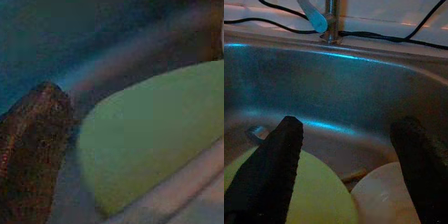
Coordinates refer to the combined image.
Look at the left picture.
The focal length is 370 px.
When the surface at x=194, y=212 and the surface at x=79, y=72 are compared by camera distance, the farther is the surface at x=79, y=72.
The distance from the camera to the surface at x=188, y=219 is 100 millimeters.
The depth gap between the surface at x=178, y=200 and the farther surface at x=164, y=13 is 412 millimeters.
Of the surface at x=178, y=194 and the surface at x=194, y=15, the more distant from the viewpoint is the surface at x=194, y=15.
